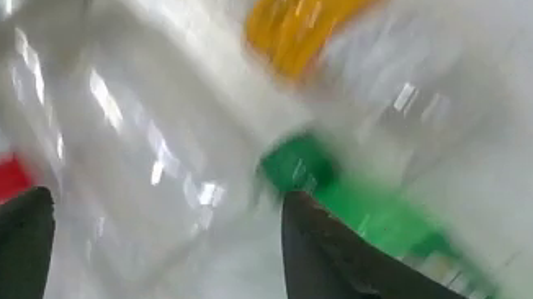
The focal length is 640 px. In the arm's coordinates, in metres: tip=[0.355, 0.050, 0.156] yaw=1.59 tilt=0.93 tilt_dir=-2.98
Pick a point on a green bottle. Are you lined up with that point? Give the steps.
Green bottle: at (300, 165)
Spot straight below the gripper: (239, 177)
Gap right in the picture: about 0.027 m
Gap up in the picture: about 0.005 m
Picture right, in the arm's axes = (cos(yaw), sin(yaw)) = (cos(1.59), sin(1.59)) = (-0.019, 1.000)
Picture up, in the arm's axes = (-sin(yaw), cos(yaw)) = (-1.000, -0.019)
Move = gap right * picture right + gap up * picture up = 0.027 * (-0.019, 1.000) + 0.005 * (-1.000, -0.019) = (-0.006, 0.027) m
Goal = tip + move = (0.355, 0.050) + (-0.006, 0.027) = (0.349, 0.077) m
Distance to move = sqrt((-0.006)^2 + 0.027^2) = 0.028 m
Lined up (within 0.02 m)? 0.028 >= 0.02, so no
